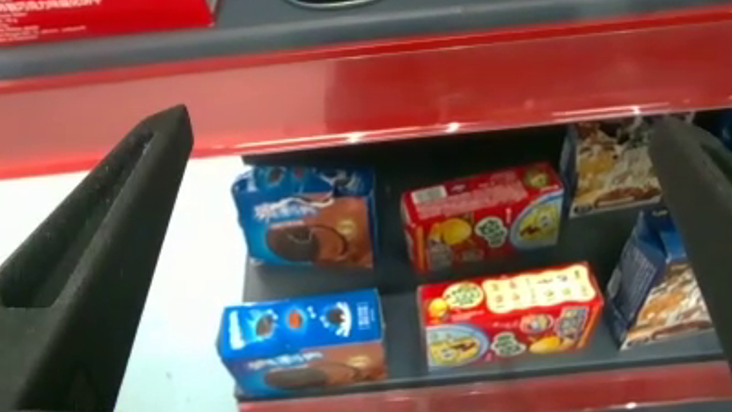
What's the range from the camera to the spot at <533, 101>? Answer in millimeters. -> approximately 240 mm
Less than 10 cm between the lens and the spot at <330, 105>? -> no
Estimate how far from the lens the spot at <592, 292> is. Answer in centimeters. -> approximately 49.8 cm
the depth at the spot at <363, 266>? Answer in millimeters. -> approximately 631 mm
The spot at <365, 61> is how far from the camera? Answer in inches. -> approximately 9.0 in
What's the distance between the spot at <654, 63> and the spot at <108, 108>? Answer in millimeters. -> approximately 218 mm
